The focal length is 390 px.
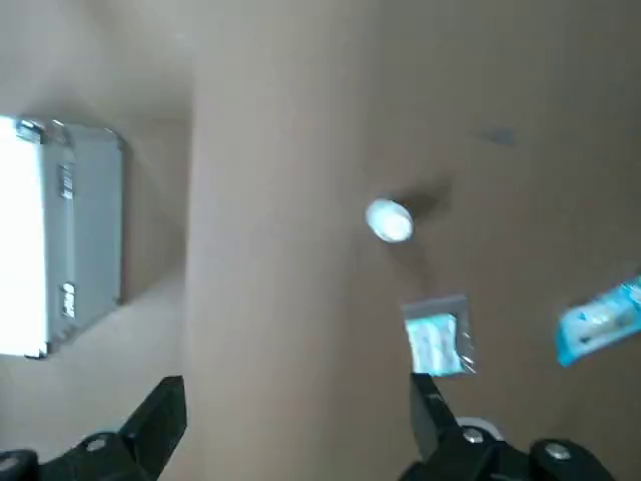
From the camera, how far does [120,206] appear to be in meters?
0.527

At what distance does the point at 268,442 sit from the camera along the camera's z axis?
1.959 feet

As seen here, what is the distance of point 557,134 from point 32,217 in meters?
0.620

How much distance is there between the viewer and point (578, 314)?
0.543 meters

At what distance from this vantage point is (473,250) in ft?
1.754

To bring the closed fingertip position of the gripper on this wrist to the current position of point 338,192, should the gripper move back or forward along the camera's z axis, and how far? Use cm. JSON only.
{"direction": "forward", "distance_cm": 36.7}

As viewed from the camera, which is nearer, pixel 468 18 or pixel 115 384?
pixel 468 18

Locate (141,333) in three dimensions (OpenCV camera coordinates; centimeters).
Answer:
(-26.4, 13.3, 56.5)

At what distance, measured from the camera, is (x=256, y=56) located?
0.491m

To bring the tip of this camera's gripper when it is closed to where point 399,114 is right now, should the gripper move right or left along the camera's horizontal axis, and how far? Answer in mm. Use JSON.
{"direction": "right", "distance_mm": 109}

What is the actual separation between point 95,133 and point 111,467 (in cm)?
46.2

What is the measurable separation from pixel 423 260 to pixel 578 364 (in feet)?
0.930

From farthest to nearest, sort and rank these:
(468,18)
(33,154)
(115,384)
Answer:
(115,384) → (468,18) → (33,154)

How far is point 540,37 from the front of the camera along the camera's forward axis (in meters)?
0.482

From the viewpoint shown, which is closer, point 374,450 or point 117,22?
point 117,22

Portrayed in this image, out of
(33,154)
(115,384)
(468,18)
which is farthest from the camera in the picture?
(115,384)

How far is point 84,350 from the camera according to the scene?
0.572m

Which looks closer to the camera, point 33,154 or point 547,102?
point 33,154

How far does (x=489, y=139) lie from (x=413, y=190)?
0.118m

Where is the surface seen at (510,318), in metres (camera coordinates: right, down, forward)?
(0.270, 0.109, 0.553)

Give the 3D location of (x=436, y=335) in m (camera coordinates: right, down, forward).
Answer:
(0.165, 0.134, 0.557)

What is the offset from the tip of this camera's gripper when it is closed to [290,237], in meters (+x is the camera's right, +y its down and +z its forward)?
(-0.034, -0.060, 0.379)

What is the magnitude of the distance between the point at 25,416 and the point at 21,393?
0.039 m

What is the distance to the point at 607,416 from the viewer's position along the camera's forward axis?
0.580 m

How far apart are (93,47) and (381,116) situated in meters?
0.379

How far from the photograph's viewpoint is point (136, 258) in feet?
1.783

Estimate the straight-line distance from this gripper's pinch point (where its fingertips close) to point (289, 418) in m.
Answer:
0.484
